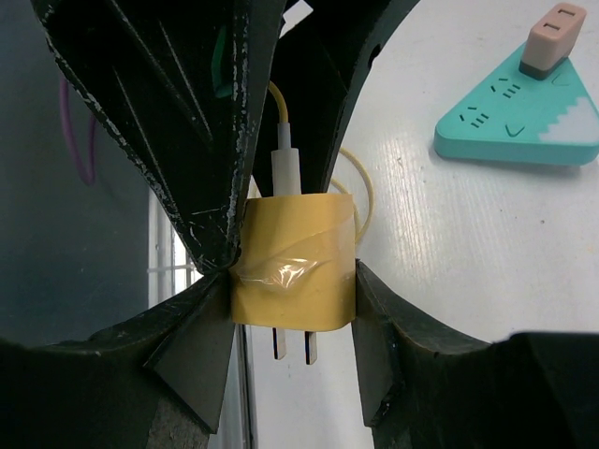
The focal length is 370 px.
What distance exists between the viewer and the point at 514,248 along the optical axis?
33.1cm

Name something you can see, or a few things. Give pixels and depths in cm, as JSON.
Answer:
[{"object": "teal block", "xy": [519, 117], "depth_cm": 32.2}, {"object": "yellow plug", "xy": [292, 262], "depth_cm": 11.2}]

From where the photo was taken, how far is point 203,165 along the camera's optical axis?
9.9 centimetres

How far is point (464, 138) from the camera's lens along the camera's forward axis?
33.0 cm

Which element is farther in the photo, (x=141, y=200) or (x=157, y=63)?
(x=141, y=200)

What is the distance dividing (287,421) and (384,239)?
185 millimetres

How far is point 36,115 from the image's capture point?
44.7 centimetres

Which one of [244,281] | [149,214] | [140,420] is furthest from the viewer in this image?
[149,214]

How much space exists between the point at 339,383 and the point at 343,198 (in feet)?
0.838

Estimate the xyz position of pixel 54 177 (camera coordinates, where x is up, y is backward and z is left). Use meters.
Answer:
(0.052, -0.420, 0.291)

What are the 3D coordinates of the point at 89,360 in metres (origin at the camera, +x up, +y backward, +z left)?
(-0.018, -0.048, 0.029)

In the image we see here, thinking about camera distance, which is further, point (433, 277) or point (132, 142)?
point (433, 277)

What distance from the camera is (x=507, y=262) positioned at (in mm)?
329

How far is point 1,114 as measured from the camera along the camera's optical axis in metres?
0.457

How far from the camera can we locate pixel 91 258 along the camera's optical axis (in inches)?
15.23

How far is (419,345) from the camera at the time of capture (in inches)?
2.55

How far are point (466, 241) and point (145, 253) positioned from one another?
1.046ft

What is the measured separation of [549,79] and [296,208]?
33.5cm
